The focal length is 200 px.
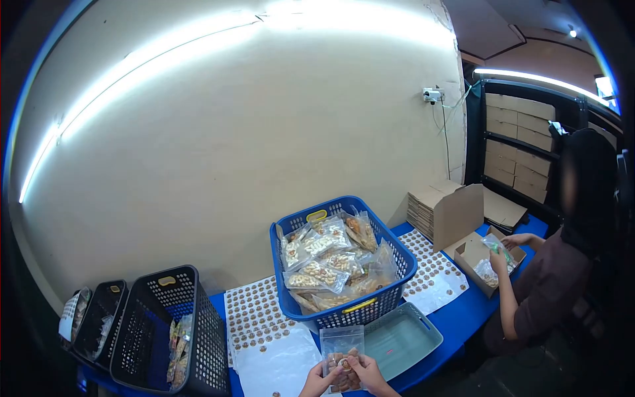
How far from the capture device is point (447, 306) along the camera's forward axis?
65.4 centimetres

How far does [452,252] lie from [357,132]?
2.616ft

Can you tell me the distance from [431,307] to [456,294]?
160 mm

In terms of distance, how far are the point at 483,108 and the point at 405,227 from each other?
1.147 m

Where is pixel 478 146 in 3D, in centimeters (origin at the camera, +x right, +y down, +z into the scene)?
(126.2, -44.3, 122.4)

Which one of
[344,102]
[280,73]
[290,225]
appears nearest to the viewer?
[280,73]

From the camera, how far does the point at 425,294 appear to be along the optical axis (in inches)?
29.25

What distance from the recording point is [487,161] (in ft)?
4.165

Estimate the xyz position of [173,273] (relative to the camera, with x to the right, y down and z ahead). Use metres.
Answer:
(-0.629, 0.307, 0.654)

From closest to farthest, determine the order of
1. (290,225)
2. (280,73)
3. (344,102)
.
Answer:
(280,73) → (344,102) → (290,225)

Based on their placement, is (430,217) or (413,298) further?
(430,217)

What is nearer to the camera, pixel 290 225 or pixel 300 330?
pixel 300 330

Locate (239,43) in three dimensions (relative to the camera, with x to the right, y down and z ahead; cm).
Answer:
(-32.2, -62.4, 57.3)

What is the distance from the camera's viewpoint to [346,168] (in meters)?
0.934

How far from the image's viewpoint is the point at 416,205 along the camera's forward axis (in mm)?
1107

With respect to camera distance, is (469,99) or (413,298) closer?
(413,298)

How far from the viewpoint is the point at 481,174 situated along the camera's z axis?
1.375m

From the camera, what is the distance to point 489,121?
1077 millimetres

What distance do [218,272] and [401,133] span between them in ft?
4.058

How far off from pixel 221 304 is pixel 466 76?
2.093m

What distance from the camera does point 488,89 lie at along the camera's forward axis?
0.969 meters

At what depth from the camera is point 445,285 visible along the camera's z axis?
2.488 ft

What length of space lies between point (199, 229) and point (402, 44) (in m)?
1.403
